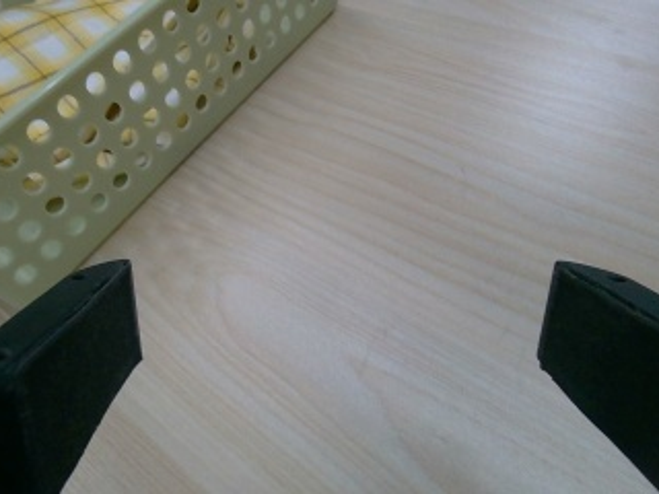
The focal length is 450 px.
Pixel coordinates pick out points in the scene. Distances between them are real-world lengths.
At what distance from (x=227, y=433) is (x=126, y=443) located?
0.04 m

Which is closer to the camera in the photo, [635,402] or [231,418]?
[635,402]

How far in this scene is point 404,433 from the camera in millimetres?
161

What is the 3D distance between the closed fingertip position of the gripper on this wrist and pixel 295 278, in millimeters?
86

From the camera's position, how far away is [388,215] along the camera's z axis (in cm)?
21.1

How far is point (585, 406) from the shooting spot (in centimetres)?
8.8

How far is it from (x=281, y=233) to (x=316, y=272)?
2.7 centimetres

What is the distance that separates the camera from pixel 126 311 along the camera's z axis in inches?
2.92

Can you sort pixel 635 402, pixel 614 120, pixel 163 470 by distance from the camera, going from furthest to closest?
pixel 614 120, pixel 163 470, pixel 635 402

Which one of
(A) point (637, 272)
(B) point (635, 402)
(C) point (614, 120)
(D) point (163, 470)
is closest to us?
(B) point (635, 402)

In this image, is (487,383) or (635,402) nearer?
(635,402)

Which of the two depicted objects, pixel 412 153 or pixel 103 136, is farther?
pixel 412 153

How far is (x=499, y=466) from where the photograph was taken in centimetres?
15.4

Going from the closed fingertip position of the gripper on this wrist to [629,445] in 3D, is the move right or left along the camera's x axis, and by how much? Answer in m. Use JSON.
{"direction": "right", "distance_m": 0.050}

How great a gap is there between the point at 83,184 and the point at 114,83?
0.05 m

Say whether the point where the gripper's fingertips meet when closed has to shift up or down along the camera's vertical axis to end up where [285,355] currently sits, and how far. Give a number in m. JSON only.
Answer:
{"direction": "down", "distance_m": 0.037}

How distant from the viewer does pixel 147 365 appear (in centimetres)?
18.3

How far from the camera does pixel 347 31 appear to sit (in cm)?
28.7

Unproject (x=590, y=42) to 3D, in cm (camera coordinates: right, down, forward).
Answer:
(14.4, -11.4, 25.9)

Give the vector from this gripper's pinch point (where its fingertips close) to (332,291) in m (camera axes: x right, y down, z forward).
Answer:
(0.001, 0.012, 0.080)

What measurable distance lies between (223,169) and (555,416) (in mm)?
184

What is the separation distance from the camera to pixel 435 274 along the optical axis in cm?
19.3

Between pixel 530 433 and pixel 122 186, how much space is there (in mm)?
201

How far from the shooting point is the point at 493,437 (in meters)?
0.16

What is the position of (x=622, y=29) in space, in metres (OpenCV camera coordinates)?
(0.163, -0.122, 0.262)

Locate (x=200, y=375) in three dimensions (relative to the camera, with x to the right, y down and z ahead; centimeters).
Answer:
(-5.2, 5.2, 17.8)

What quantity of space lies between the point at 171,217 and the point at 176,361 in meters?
0.08
